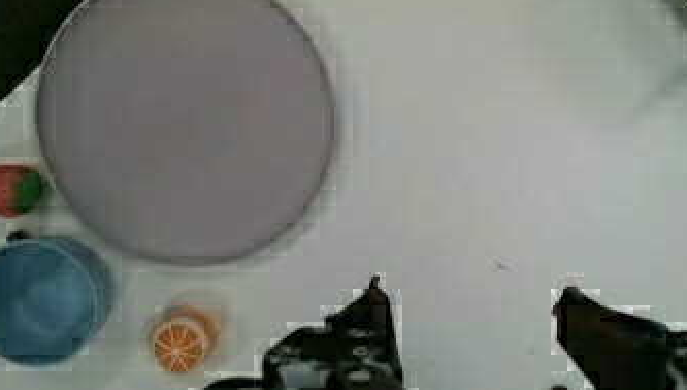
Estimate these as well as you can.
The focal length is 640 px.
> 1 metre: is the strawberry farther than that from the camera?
No.
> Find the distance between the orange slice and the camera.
~0.504 metres.
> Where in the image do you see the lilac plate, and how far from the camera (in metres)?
(x=186, y=114), 0.532 metres
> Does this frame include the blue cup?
Yes.
